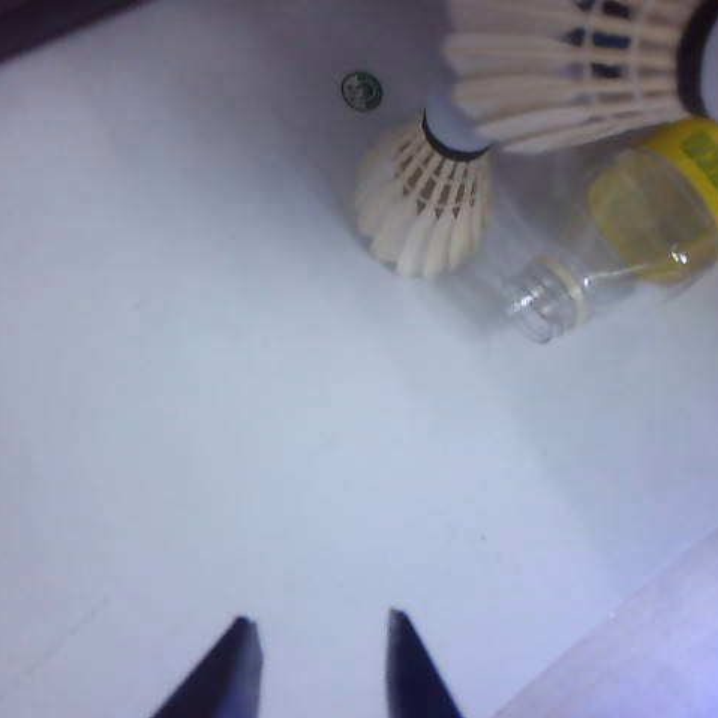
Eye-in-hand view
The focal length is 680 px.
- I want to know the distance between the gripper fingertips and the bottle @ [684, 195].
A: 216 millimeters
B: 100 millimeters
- A
